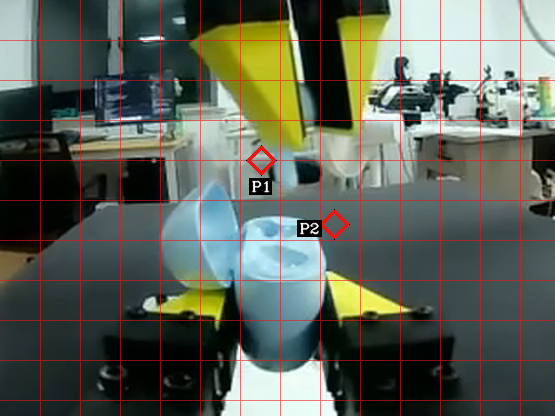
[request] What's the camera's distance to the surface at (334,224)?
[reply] 53.0 cm
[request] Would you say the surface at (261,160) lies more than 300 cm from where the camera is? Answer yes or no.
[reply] no
